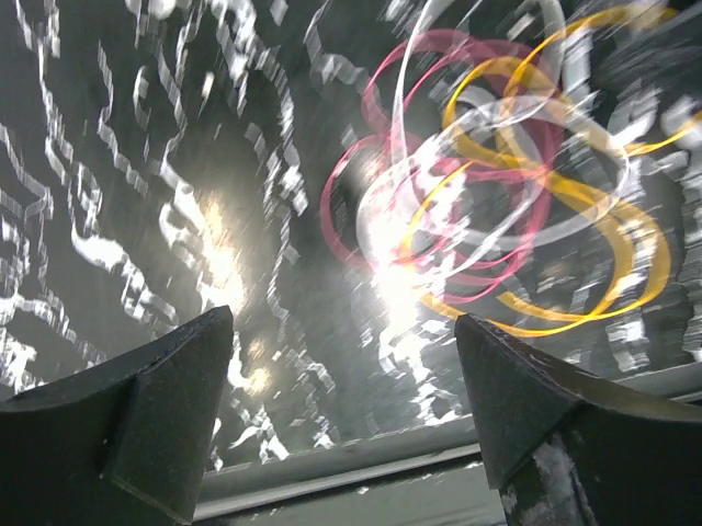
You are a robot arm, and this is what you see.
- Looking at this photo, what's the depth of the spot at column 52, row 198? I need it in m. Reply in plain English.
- The distance from the camera to the spot at column 52, row 198 is 0.254 m.
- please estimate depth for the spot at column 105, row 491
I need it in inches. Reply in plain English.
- From the viewpoint of this photo, the spot at column 105, row 491 is 2.8 in away.
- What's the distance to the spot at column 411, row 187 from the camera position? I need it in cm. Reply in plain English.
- From the viewpoint of this photo, the spot at column 411, row 187 is 27.1 cm away.
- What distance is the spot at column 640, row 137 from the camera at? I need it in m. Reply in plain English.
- The range from the camera to the spot at column 640, row 137 is 0.275 m.
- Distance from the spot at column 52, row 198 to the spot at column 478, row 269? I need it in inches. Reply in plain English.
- Measured point to point, the spot at column 478, row 269 and the spot at column 52, row 198 are 10.7 in apart.
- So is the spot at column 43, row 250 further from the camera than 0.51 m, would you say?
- Nope.
